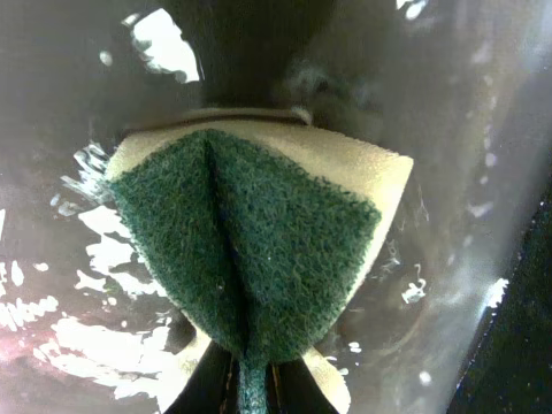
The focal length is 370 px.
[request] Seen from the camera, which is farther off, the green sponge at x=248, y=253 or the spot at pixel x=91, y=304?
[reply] the spot at pixel x=91, y=304
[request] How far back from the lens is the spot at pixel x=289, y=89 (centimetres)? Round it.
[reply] approximately 8 centimetres
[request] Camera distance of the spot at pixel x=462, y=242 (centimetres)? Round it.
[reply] approximately 10 centimetres
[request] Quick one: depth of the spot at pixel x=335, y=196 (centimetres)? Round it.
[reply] approximately 7 centimetres
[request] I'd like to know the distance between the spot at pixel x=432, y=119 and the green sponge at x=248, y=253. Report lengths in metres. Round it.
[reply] approximately 0.05 metres
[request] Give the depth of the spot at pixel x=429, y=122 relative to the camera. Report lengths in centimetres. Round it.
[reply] approximately 9 centimetres
